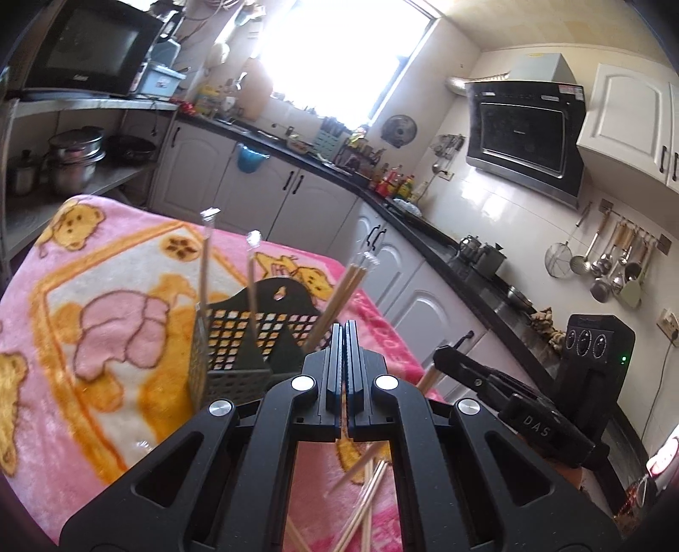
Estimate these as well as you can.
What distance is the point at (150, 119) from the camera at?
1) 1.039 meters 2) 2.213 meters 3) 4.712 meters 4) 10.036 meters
1
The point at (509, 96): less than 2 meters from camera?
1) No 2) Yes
2
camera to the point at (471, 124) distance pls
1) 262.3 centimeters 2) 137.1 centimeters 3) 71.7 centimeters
2
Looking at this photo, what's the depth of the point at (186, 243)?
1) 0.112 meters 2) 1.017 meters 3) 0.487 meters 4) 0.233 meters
3
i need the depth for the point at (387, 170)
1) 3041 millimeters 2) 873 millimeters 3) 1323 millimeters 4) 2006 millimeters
4
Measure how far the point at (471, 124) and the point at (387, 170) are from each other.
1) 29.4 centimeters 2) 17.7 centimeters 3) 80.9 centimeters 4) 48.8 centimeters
3
